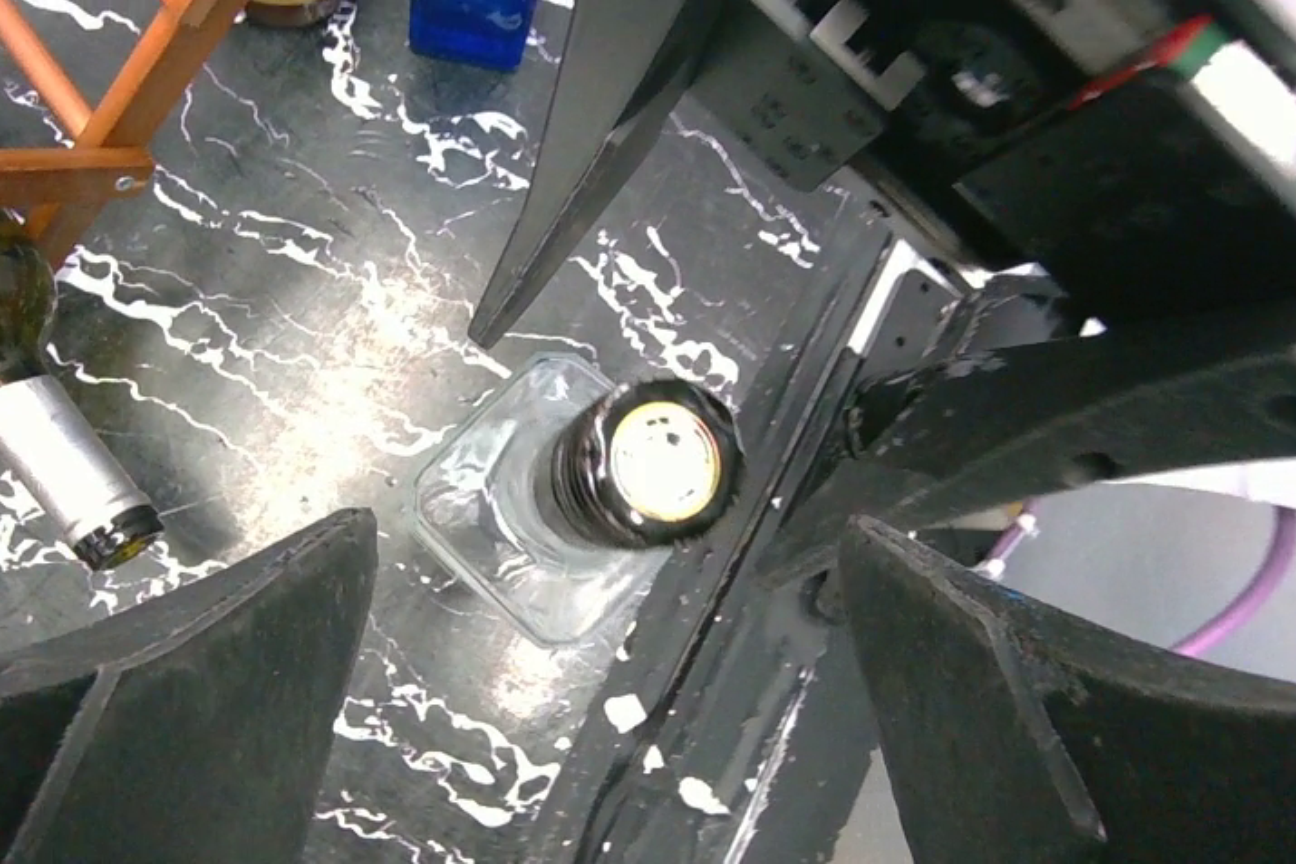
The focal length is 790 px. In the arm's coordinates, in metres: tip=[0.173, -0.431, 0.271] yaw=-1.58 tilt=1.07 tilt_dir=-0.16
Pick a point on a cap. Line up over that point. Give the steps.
Cap: pixel (666, 459)
Going straight down, the gripper lands at: (604, 530)
Gap right in the image ≈ 0.003 m
Gap up in the image ≈ 0.010 m
Image right, in the arm's axes = (cos(yaw), sin(yaw)) = (cos(-1.58), sin(-1.58)) = (-0.009, -1.000)
Image up, in the arm's axes = (-sin(yaw), cos(yaw)) = (1.000, -0.009)
Move = gap right · image right + gap up · image up = 0.003 · (-0.009, -1.000) + 0.010 · (1.000, -0.009) = (0.010, -0.003) m
Target = tip + move = (0.173, -0.431) + (0.010, -0.003) = (0.183, -0.434) m
Distance to move = √(0.010² + (-0.003)²) = 0.010 m
Lined up before moving (within 0.02 m)? 0.010 < 0.02, so yes
